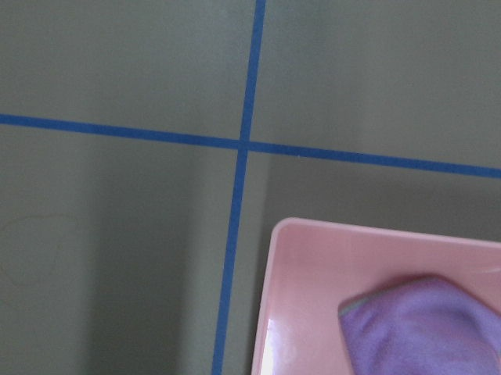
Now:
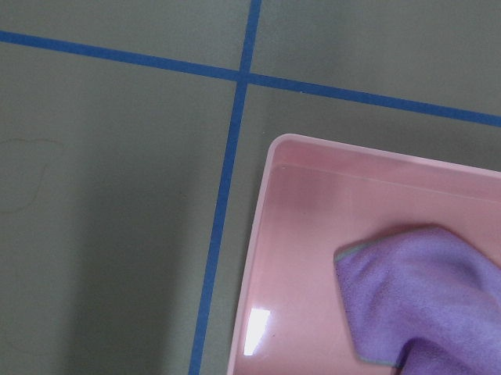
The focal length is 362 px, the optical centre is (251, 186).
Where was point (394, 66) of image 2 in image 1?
[386, 127]
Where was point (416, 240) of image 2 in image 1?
[415, 294]
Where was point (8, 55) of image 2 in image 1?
[22, 137]
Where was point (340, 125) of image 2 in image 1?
[338, 185]
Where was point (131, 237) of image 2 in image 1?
[146, 302]
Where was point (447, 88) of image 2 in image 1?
[437, 144]
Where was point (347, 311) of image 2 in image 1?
[354, 363]
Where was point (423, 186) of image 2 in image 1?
[419, 240]
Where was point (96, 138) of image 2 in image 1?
[109, 210]
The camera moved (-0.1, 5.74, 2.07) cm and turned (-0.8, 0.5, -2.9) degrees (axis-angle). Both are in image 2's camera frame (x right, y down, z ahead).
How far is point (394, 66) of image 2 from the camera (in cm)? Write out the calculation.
In image 1: (386, 127)
Lens distortion: small
With the camera's turn undone = (386, 127) rotated by (0.8, -0.5, 2.9) degrees = (386, 129)
Parallax in y = 129 - 66 = 63 px
Pixels from centre = 129 - 186 = -57 px
Depth = (focal length · move down - pixels from centre · move ahead) / parallax = (362 · 5.74 - (-57) · 2.07) / 63 = (2077.88 - (-117.99)) / 63 = 2195.87 / 63 = 34.9 cm
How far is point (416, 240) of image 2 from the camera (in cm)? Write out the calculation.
In image 1: (415, 294)
Lens distortion: small
With the camera's turn undone = (415, 294) rotated by (0.8, -0.5, 2.9) degrees = (405, 296)
Parallax in y = 296 - 240 = 56 px
Pixels from centre = 296 - 186 = 110 px
Depth = (focal length · move down - pixels from centre · move ahead) / parallax = (362 · 5.74 - 110 · 2.07) / 56 = (2077.88 - 227.7) / 56 = 1850.18 / 56 = 33.0 cm
